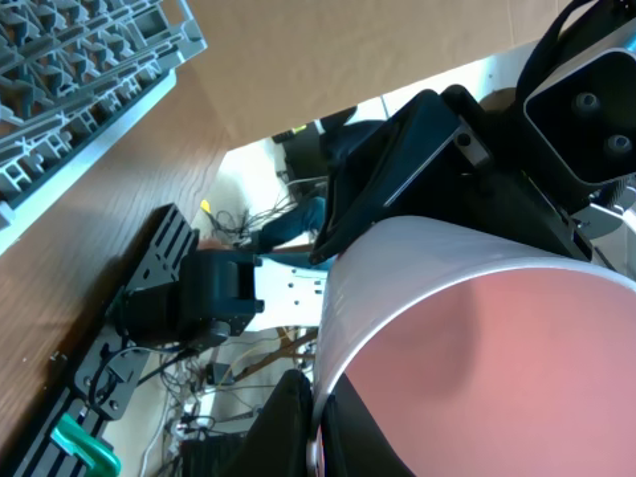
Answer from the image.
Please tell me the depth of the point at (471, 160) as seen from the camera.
Roughly 18.3 cm.
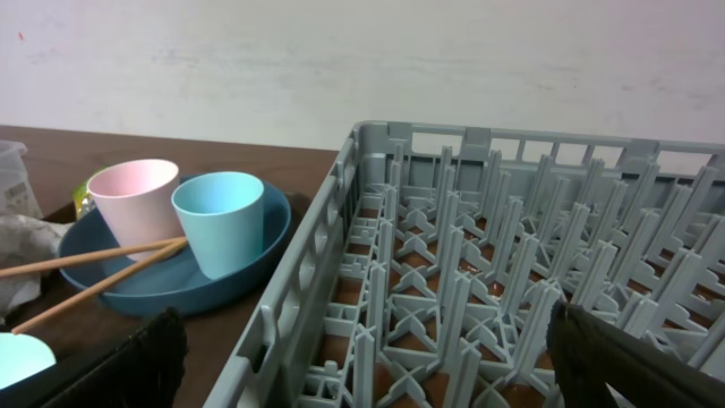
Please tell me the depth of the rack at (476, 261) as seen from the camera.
Roughly 36.6 cm.
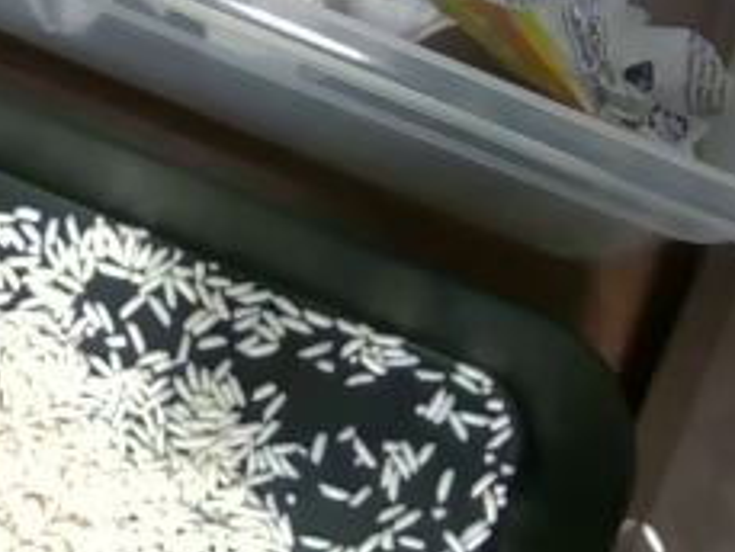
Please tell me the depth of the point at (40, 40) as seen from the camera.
Roughly 21.0 cm.
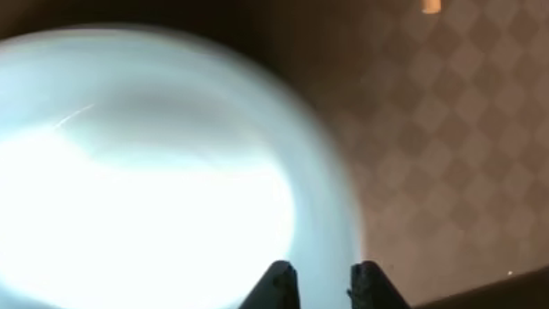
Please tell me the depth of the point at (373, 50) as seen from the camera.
Roughly 15.9 cm.
